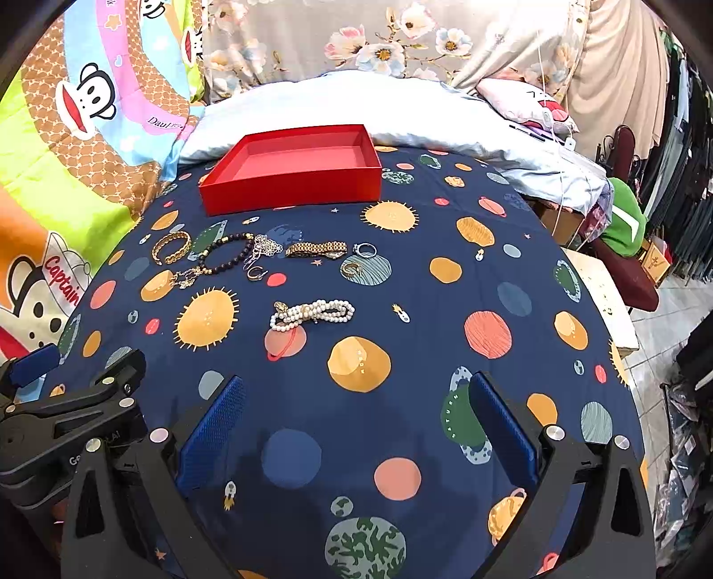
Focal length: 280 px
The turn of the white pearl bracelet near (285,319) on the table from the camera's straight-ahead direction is 85°.
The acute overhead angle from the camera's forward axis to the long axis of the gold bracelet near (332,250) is 85°.
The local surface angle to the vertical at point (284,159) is 88°.
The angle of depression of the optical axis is 48°.
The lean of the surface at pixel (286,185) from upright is 1°.
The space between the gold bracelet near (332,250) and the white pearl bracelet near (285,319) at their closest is 65 millimetres.
